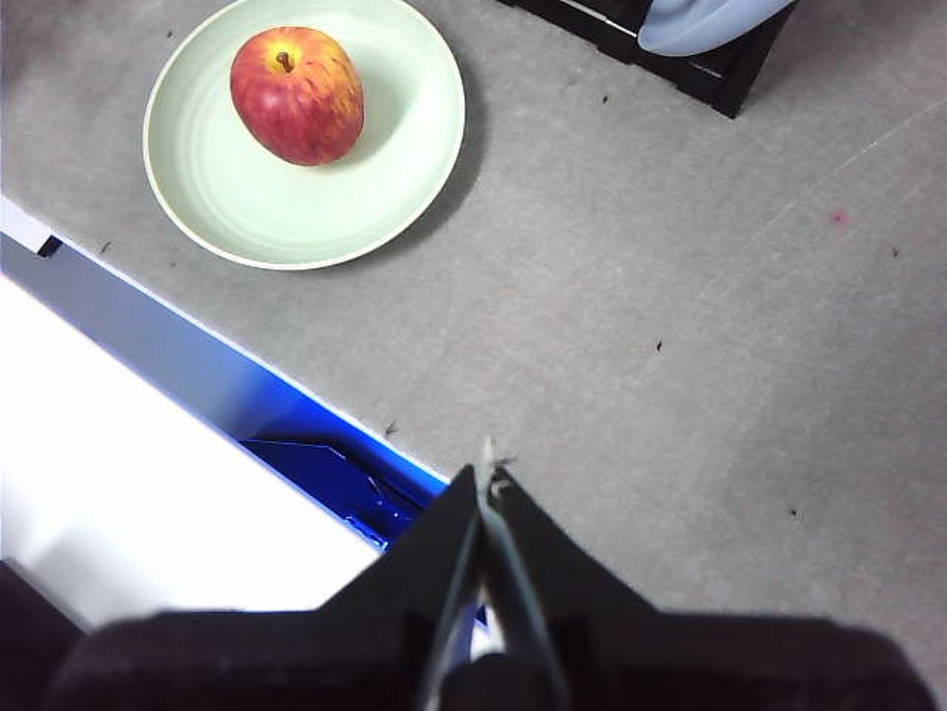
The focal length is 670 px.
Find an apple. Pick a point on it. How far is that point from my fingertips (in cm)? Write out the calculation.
Where the fingertips would meet: pixel (484, 482), depth ≈ 13.4 cm
Apple: pixel (293, 77), depth ≈ 36.1 cm
Forward = object depth − fingertip depth = 36.1 − 13.4 = 22.7 cm
Right of the fingertips ≈ -10.3 cm
Down from the fingertips ≈ -17.4 cm
Distance = √(forward² + right² + down²) = √(22.7² + (-10.3)² + (-17.4)²) = 30.4 cm
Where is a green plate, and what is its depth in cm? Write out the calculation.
Position in the image: (261, 211)
Edges: (144, 134), (460, 134)
Span in the image = 460 − 144 = 316 px
Physical span ≈ 19.4 cm
Depth = focal length × physical span / span in the image = 670 × 19.4 / 316 = 41.1 cm
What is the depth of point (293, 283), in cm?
40.7
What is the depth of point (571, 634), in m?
0.066
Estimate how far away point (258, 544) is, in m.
0.367
